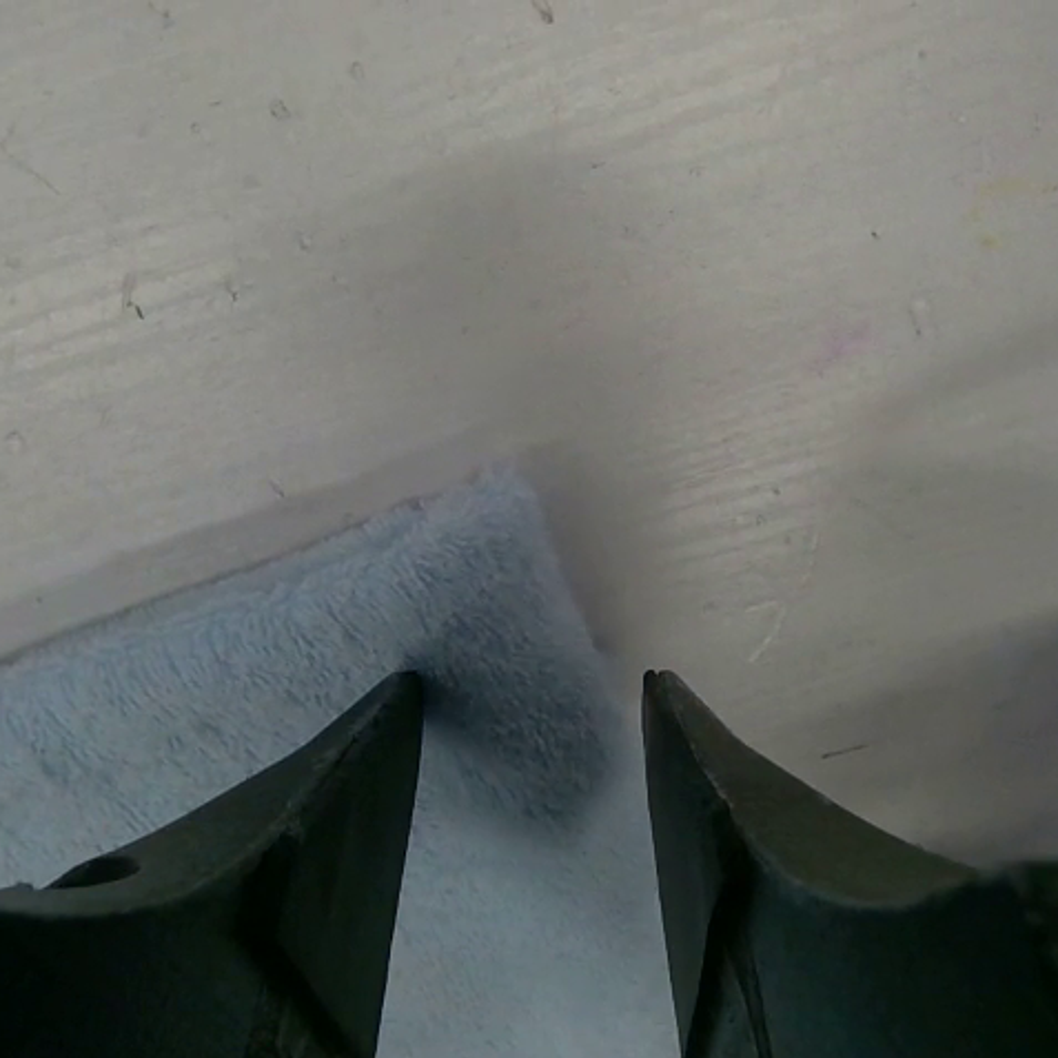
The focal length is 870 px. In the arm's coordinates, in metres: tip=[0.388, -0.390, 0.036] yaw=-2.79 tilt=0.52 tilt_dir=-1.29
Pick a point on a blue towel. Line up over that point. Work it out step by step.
Blue towel: pixel (58, 755)
Going straight down, the gripper lands at: (534, 646)
Gap right in the picture ≈ -0.092 m
Gap up in the picture ≈ -0.022 m
Picture right, in the arm's axes = (cos(yaw), sin(yaw)) = (cos(-2.79), sin(-2.79)) = (-0.939, -0.344)
Picture up, in the arm's axes = (-sin(yaw), cos(yaw)) = (0.344, -0.939)
Move = gap right · picture right + gap up · picture up = -0.092 · (-0.939, -0.344) + (-0.022) · (0.344, -0.939) = (0.079, 0.052) m
Target = tip + move = (0.388, -0.390) + (0.079, 0.052) = (0.467, -0.338) m
Distance to move = √(0.079² + 0.052²) = 0.095 m
Lined up already (within 0.02 m)? 0.095 ≥ 0.02, so no
